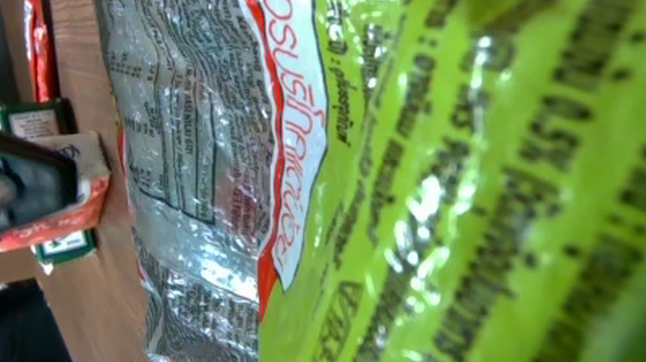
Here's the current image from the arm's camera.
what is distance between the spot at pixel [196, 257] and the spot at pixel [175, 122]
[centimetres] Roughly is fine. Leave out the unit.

3

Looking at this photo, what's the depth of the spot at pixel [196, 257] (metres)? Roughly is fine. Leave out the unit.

0.12

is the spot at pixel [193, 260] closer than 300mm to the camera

yes

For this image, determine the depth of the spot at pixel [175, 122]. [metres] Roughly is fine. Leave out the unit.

0.11

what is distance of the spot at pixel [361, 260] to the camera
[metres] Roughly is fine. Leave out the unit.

0.06

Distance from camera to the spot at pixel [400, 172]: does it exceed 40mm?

yes

